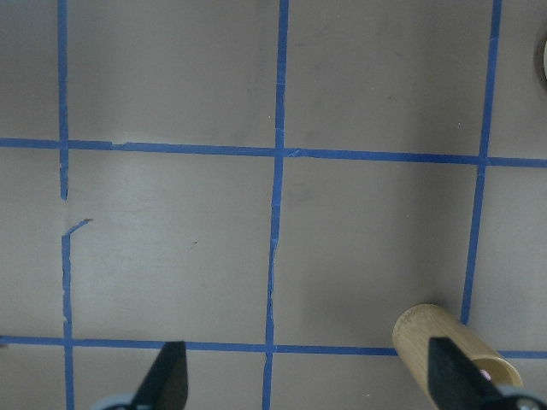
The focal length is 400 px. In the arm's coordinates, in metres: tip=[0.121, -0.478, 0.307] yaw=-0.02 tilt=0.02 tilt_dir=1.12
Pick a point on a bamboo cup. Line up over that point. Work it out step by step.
Bamboo cup: pixel (452, 347)
Where the gripper would land: (283, 235)
Error right in the image ≈ 0.048 m
Error up in the image ≈ 0.012 m, ignoring height (the point only appears below the landing spot because of the viewpoint)
Image right, in the arm's axes = (cos(yaw), sin(yaw)) = (cos(-0.02), sin(-0.02)) = (1.000, -0.020)
Image up, in the arm's axes = (-sin(yaw), cos(yaw)) = (0.020, 1.000)
Move = error right × image right + error up × image up = 0.048 × (1.000, -0.020) + 0.012 × (0.020, 1.000) = (0.048, 0.011) m
New position = tip + move = (0.121, -0.478) + (0.048, 0.011) = (0.169, -0.467) m
Length of the move = √(0.048² + 0.011²) = 0.049 m
Lined up before the move (within 0.02 m)? 0.049 ≥ 0.02, so no
